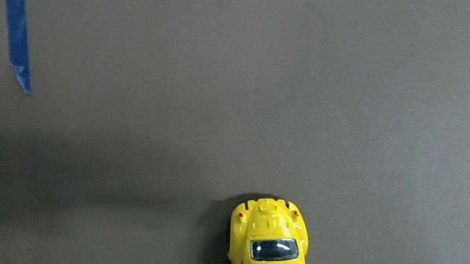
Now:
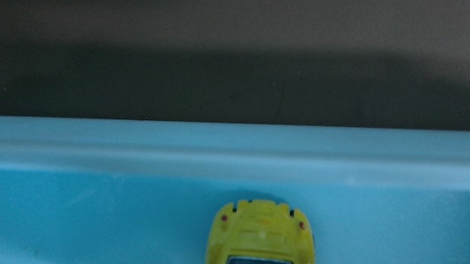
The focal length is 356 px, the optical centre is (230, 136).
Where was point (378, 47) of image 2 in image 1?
out of view
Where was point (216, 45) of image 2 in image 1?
out of view
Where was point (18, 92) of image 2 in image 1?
out of view
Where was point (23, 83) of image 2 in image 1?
out of view
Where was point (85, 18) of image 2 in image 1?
out of view
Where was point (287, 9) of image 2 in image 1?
out of view
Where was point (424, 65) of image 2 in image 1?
out of view
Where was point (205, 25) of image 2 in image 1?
out of view
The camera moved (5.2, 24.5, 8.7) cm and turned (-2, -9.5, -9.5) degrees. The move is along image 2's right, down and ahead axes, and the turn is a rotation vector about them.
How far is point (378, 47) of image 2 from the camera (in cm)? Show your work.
In image 1: out of view, so can't triangulate
Estimated depth ≈ 15.5 cm
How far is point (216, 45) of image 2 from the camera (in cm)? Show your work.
In image 1: out of view, so can't triangulate
Estimated depth ≈ 16.1 cm
